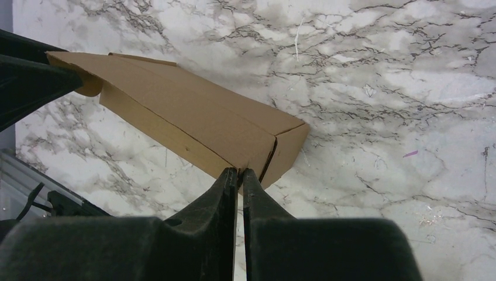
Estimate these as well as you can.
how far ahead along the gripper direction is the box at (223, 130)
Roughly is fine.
3 cm
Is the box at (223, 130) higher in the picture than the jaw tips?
Yep
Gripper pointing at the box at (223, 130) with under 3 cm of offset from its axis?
Yep
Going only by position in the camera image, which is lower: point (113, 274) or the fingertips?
Point (113, 274)
